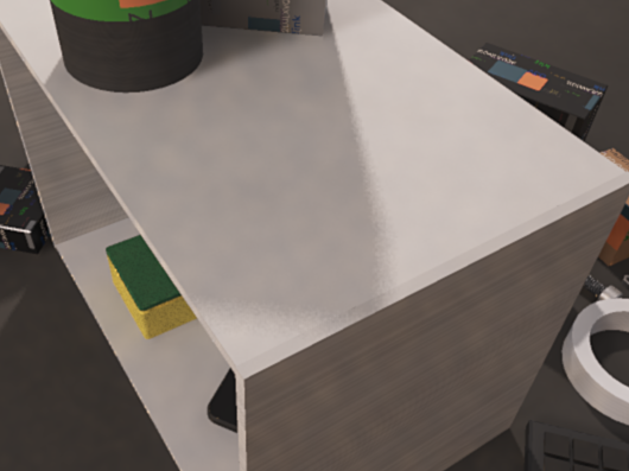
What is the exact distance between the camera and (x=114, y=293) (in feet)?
1.830

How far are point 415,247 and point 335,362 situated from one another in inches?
2.35

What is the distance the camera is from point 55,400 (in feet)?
1.621

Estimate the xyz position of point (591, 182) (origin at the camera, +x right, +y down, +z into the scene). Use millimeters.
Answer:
(130, -25, 332)

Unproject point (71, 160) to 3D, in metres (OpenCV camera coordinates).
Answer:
(-0.190, -0.059, 0.547)

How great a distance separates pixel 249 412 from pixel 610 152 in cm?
48.4

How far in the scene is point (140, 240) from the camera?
0.544 meters

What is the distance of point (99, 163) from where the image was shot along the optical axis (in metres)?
0.322

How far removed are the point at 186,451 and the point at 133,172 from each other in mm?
228

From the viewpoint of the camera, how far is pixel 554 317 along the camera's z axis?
398 mm

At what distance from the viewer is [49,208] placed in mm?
563

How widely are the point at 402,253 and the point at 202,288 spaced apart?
0.084 meters

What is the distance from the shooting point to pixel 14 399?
0.493 metres

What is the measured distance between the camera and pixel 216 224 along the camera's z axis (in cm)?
29.8

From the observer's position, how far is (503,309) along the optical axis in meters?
0.345

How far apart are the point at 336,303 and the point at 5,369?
0.343m

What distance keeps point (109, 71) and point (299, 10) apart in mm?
115

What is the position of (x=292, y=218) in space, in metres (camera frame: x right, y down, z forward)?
(-0.010, -0.007, 0.303)
